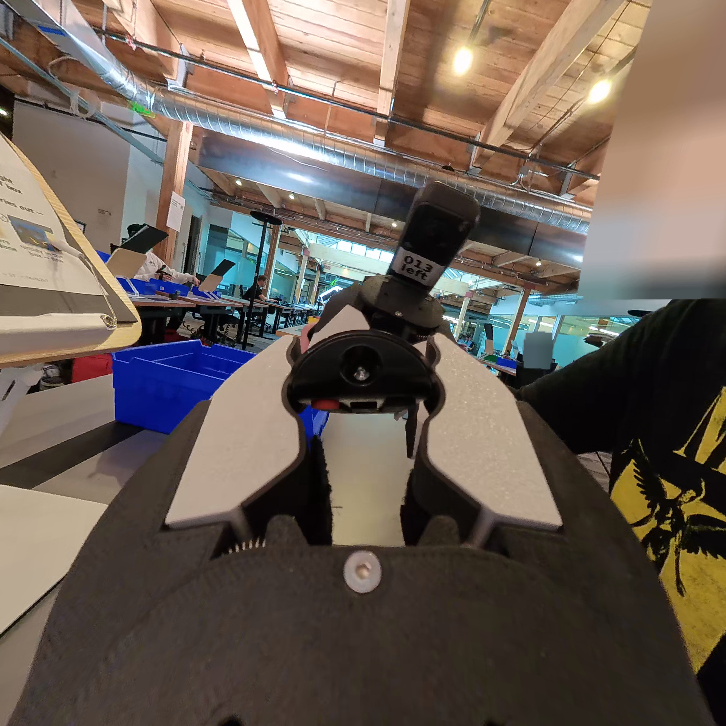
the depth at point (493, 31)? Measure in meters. About 2.412 meters
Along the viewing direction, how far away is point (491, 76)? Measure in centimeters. About 279.2 centimeters
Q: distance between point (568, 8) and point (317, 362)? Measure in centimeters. About 346.5 centimeters
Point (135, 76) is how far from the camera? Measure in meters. About 3.144 meters
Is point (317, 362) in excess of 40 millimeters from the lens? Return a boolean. True
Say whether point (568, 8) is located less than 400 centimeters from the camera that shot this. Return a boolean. True
